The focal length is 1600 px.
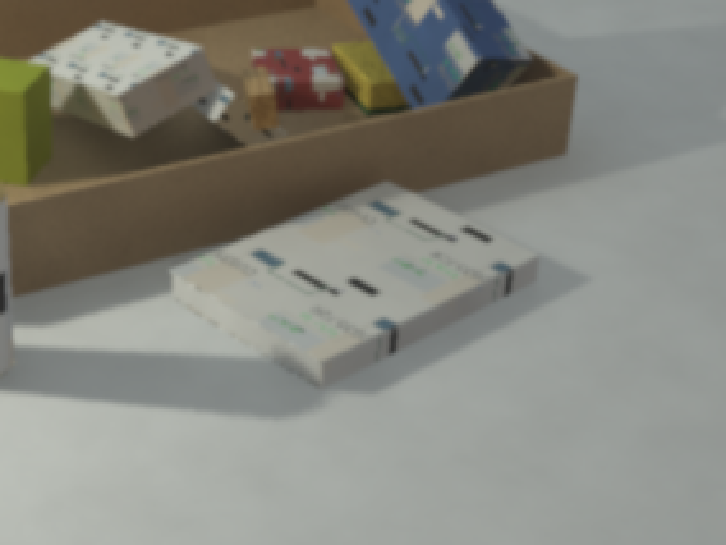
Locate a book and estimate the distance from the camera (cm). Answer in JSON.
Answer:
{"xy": [351, 282], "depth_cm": 114.9}

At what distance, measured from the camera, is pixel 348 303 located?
112.3 cm

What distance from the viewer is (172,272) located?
1143 millimetres

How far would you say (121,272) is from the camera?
1.182 m

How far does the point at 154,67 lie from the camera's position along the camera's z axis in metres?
1.292

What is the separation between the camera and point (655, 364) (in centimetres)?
112.5

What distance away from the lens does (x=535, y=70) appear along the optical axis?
1.416m

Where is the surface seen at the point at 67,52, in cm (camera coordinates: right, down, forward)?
(-26.0, -19.3, 139.8)

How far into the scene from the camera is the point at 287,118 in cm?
143.4

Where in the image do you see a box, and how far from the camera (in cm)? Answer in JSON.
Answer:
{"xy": [433, 16], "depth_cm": 138.4}

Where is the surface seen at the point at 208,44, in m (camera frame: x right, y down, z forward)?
(-0.153, -0.224, 1.573)

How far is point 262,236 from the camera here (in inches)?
47.20
